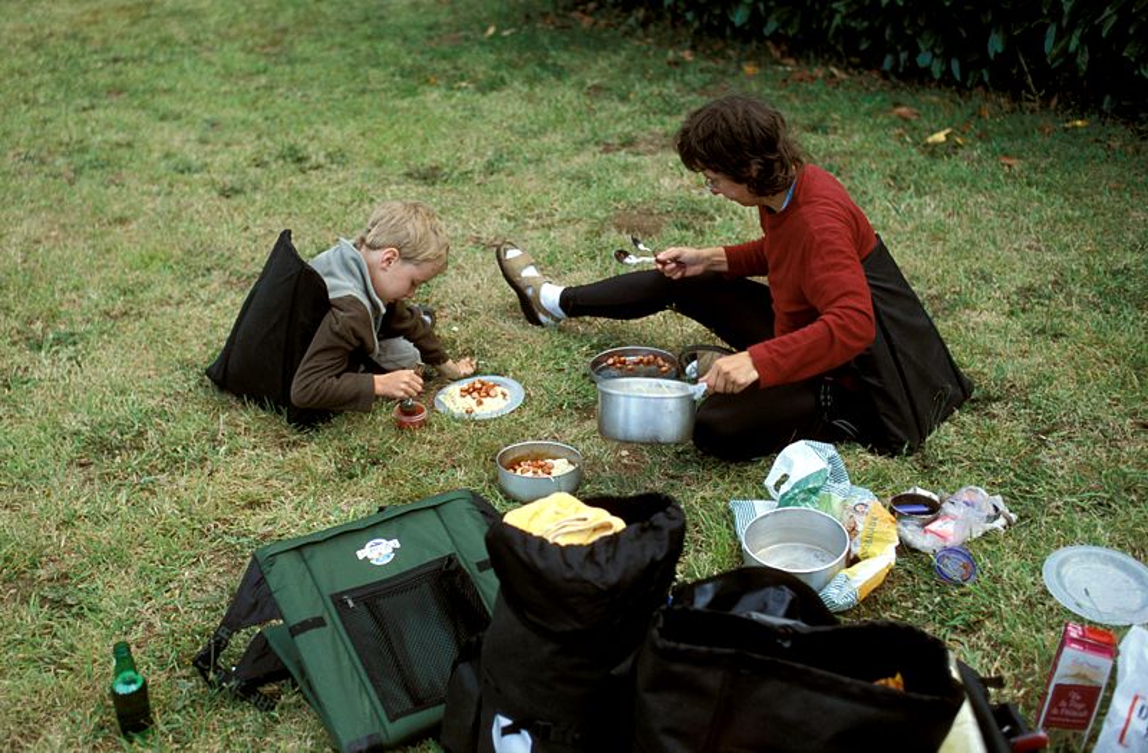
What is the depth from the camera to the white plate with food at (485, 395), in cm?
406.2
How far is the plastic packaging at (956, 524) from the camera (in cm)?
323.0
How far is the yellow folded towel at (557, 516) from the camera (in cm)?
238.1
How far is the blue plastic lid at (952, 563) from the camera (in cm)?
307.0
